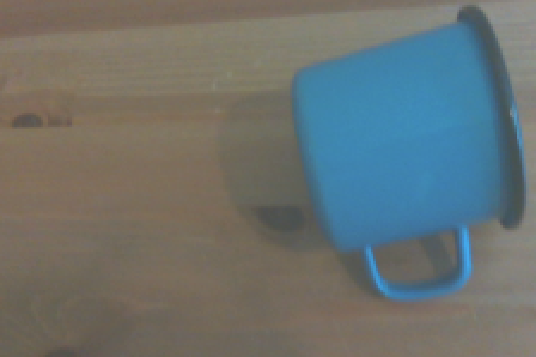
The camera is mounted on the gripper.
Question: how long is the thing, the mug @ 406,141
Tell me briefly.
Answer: Tip to tip, the mug @ 406,141 measures about 117mm.

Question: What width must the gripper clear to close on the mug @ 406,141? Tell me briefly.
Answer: The span of the mug @ 406,141 from edge to edge is 80mm.

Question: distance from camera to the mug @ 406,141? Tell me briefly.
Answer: The camera is separated from the mug @ 406,141 by 234mm.

